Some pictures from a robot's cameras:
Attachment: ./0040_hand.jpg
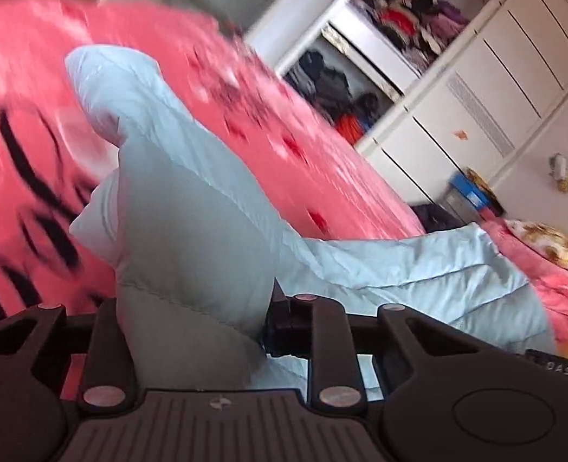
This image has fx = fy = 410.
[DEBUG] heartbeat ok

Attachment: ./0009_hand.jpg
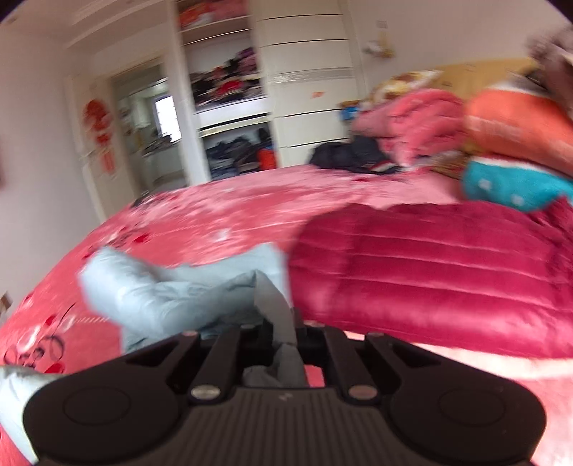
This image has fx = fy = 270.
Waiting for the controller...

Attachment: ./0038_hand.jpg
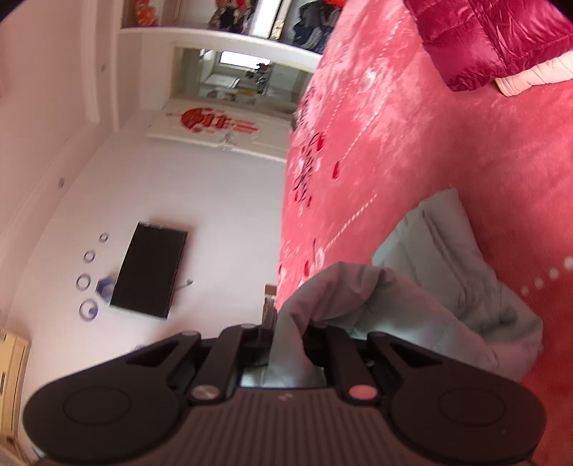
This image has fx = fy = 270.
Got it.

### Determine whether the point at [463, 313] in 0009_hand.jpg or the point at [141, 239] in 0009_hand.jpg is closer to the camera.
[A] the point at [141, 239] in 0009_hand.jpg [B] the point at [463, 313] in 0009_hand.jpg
B

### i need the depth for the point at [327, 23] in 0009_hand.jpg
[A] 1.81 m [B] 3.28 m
A

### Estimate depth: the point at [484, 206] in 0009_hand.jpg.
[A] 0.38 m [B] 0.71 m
A

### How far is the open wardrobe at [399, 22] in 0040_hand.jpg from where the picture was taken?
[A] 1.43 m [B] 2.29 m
B

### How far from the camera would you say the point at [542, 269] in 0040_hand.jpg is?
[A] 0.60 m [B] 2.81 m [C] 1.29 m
C

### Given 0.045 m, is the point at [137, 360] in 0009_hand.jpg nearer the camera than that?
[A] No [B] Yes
A

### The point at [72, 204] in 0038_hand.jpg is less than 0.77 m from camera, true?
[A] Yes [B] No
B

